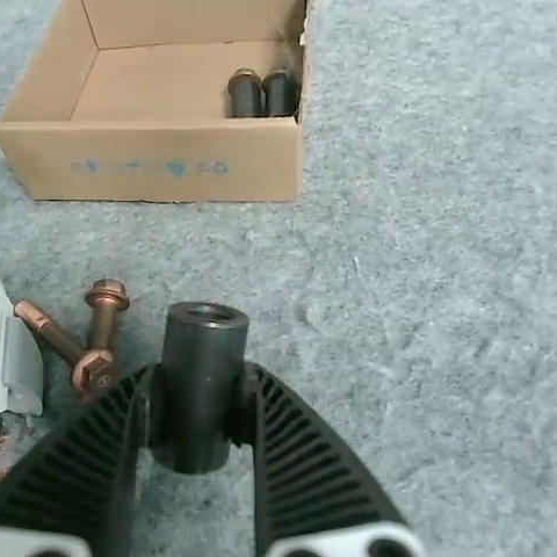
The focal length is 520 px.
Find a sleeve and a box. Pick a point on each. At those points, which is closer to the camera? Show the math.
Sleeve: at (204, 337), depth ≈ 10.6 cm
Box: at (153, 163), depth ≈ 25.8 cm
Compare the depths: 10.6 < 25.8
Closer: sleeve
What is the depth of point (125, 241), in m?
0.27
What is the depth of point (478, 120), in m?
0.28
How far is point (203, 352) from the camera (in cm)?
10.6
